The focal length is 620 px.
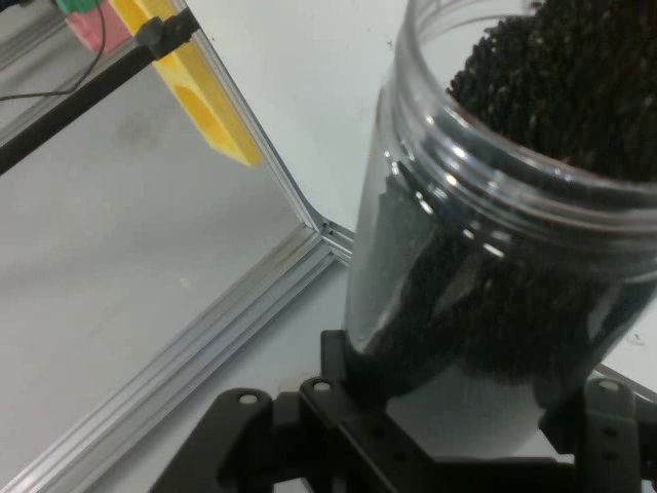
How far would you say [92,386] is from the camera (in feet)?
3.220

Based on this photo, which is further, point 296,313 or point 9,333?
point 9,333

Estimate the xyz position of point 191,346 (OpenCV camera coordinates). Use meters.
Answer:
(-0.197, 0.143, 0.891)

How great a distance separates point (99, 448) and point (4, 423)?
0.788 feet

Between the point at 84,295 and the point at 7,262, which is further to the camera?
the point at 7,262

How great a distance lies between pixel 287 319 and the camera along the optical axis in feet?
3.033

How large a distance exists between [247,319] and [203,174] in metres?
0.468

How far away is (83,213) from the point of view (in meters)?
1.290

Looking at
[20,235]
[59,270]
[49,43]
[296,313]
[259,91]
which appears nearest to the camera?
[259,91]

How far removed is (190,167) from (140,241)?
0.690 ft

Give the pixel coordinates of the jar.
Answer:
(492, 248)

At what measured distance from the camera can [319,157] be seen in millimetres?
609

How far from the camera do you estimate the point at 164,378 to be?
86.7 cm

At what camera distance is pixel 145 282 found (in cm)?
110.3

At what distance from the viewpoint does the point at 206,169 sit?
1.284 metres

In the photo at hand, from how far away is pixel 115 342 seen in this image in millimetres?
1028

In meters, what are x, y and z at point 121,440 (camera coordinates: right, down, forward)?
(-0.276, 0.258, 0.834)

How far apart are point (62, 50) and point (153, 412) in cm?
203.9
